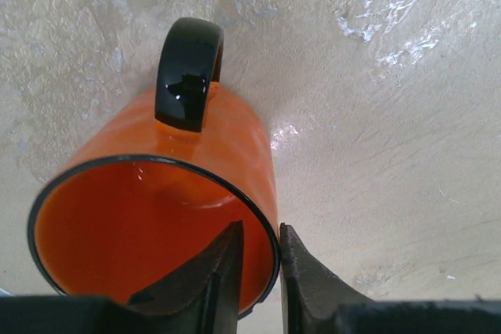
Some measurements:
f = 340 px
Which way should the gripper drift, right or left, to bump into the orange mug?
left
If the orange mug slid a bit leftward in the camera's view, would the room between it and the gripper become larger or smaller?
larger
